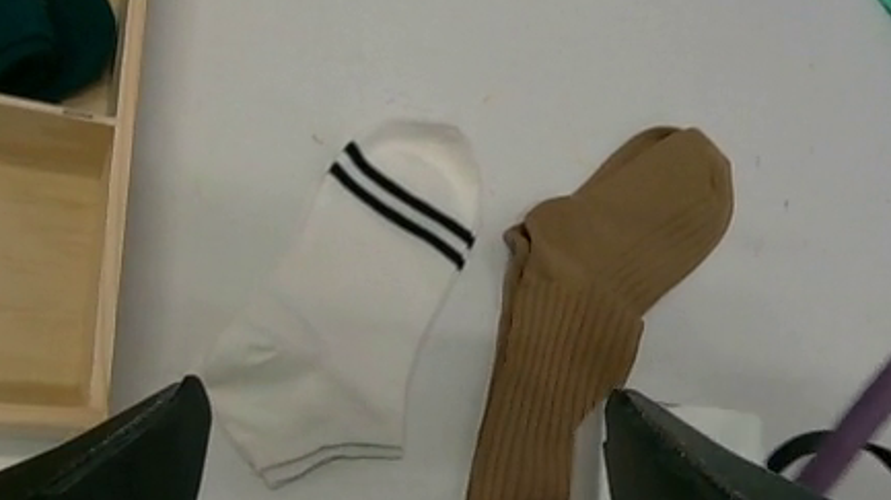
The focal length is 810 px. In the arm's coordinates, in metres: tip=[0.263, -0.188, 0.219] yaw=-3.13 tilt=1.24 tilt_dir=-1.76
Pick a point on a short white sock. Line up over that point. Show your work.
Short white sock: pixel (357, 293)
Where the gripper would land: (165, 486)
Error right in the image ≈ 0.075 m
Error up in the image ≈ 0.091 m
Image right, in the arm's axes = (cos(yaw), sin(yaw)) = (cos(-3.13), sin(-3.13)) = (-1.000, -0.012)
Image up, in the arm's axes = (-sin(yaw), cos(yaw)) = (0.012, -1.000)
Move = error right · image right + error up · image up = 0.075 · (-1.000, -0.012) + 0.091 · (0.012, -1.000) = (-0.074, -0.092) m
New position = tip + move = (0.263, -0.188) + (-0.074, -0.092) = (0.189, -0.280) m
Length of the move = √((-0.074)² + (-0.092)²) = 0.118 m
Lined up before the move (within 0.02 m)? 0.118 ≥ 0.02, so no
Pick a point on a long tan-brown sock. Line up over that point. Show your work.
Long tan-brown sock: pixel (593, 344)
Where the gripper would land: (165, 486)
Error right in the image ≈ 0.213 m
Error up in the image ≈ 0.086 m
Image right, in the arm's axes = (cos(yaw), sin(yaw)) = (cos(-3.13), sin(-3.13)) = (-1.000, -0.012)
Image up, in the arm's axes = (-sin(yaw), cos(yaw)) = (0.012, -1.000)
Move = error right · image right + error up · image up = 0.213 · (-1.000, -0.012) + 0.086 · (0.012, -1.000) = (-0.212, -0.089) m
New position = tip + move = (0.263, -0.188) + (-0.212, -0.089) = (0.051, -0.277) m
Length of the move = √((-0.212)² + (-0.089)²) = 0.230 m
Lined up before the move (within 0.02 m)? 0.230 ≥ 0.02, so no
